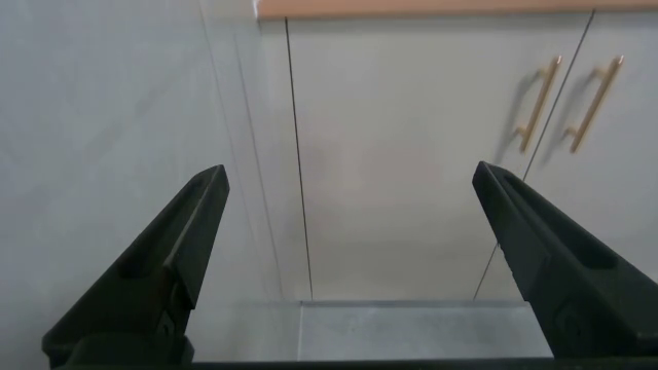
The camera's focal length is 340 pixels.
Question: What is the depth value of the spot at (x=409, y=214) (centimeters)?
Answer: Around 65cm

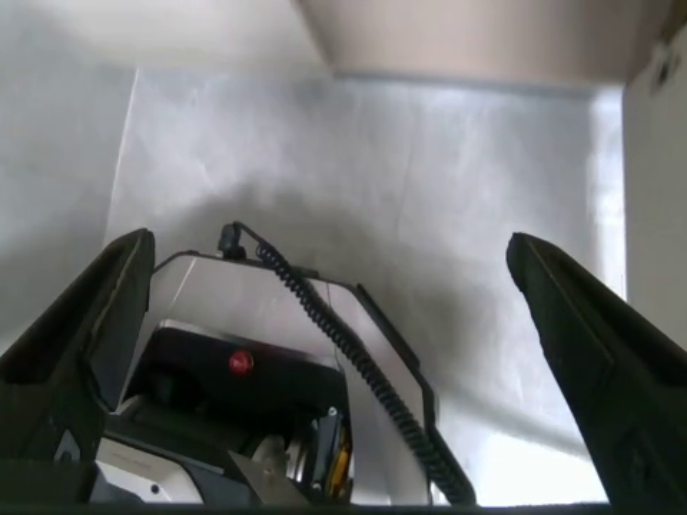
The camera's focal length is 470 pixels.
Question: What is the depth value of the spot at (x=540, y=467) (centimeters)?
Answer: Around 73cm

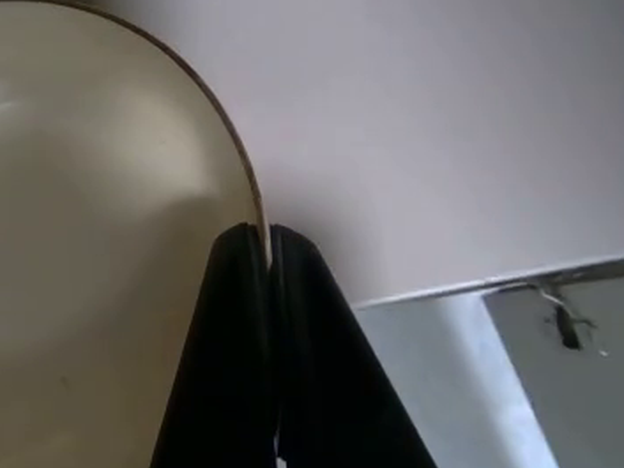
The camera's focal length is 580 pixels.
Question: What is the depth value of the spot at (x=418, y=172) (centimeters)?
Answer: Around 18cm

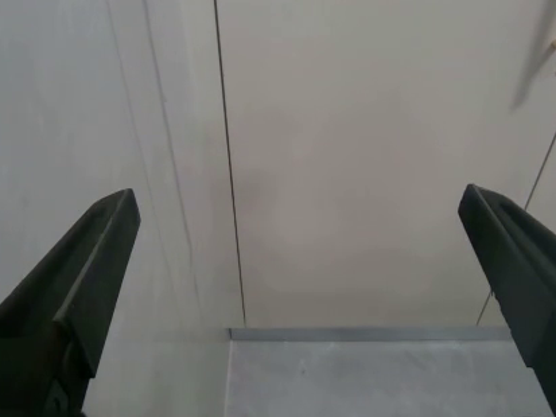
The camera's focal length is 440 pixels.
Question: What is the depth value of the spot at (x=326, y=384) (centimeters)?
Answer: Around 79cm

